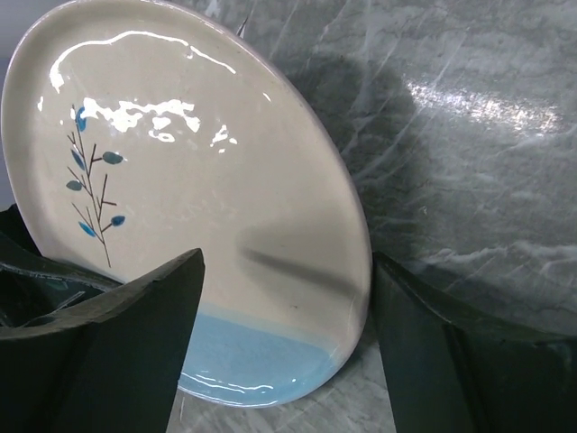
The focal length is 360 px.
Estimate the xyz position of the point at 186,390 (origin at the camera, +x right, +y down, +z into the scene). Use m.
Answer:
(-0.067, 0.108, 0.216)

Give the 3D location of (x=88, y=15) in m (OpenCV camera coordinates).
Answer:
(-0.079, -0.076, 0.135)

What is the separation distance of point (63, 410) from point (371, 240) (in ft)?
0.386

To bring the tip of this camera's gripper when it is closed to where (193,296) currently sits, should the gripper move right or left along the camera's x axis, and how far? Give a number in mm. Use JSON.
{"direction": "left", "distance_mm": 34}

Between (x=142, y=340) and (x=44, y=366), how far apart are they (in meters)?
0.037

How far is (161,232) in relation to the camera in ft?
0.584

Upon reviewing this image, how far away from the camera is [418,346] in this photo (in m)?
0.087

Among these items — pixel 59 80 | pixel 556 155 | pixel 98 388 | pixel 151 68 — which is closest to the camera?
pixel 98 388

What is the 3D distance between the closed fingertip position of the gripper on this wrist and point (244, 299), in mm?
39

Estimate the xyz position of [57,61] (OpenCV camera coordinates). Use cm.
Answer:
(-10.5, -6.7, 15.5)

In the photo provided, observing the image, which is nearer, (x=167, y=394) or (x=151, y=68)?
(x=167, y=394)

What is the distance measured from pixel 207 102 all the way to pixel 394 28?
0.077 meters

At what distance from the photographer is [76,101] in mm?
161

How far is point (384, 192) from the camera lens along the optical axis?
5.69 inches

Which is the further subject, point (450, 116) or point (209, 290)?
point (209, 290)

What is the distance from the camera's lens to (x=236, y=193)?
0.493 ft

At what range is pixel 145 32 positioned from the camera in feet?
0.435

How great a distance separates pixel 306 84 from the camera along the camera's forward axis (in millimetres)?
168

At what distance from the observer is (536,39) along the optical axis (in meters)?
0.103

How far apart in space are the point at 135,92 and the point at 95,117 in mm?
30

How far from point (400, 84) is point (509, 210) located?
6.0 centimetres

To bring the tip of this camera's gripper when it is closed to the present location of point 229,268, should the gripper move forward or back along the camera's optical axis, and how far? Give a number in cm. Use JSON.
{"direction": "forward", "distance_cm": 2.2}

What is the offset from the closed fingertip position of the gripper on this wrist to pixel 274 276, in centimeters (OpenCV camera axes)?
(-0.4, 0.9, 1.0)

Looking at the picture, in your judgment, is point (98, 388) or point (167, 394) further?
point (167, 394)

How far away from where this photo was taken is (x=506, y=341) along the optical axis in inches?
2.14

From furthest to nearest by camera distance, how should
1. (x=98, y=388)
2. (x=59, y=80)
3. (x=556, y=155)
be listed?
(x=59, y=80), (x=556, y=155), (x=98, y=388)

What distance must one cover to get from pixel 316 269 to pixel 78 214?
14.0 cm
